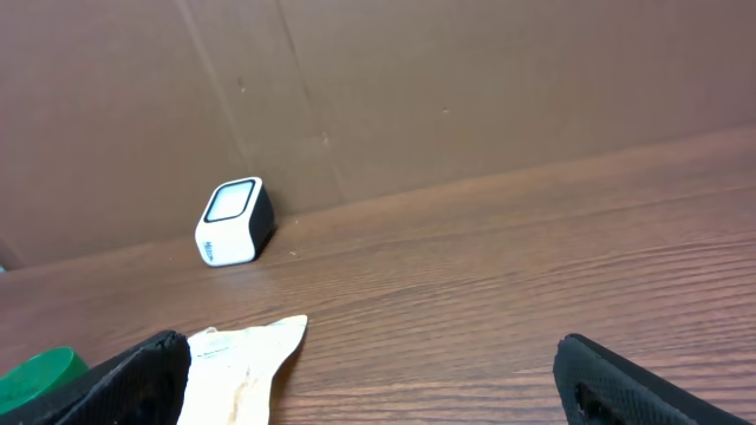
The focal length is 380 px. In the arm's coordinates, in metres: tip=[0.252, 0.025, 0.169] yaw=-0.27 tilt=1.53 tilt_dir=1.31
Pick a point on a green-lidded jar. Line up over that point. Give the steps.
Green-lidded jar: pixel (51, 370)
Going straight down, the gripper lands: below the image
Offset right in the image: about -0.290 m
Offset up in the image: about 0.138 m
Image right, in the arm's axes = (cos(yaw), sin(yaw)) = (cos(-0.27), sin(-0.27)) = (0.964, -0.267)
Image up, in the arm's axes = (-sin(yaw), cos(yaw)) = (0.267, 0.964)
Move = offset right * image right + offset up * image up = -0.290 * (0.964, -0.267) + 0.138 * (0.267, 0.964) = (-0.243, 0.210) m
New position = tip + move = (0.252, 0.025) + (-0.243, 0.210) = (0.009, 0.235) m
Distance to move = sqrt((-0.243)^2 + 0.210^2) = 0.321 m
Lined up before the move (within 0.02 m)? 0.321 >= 0.02, so no
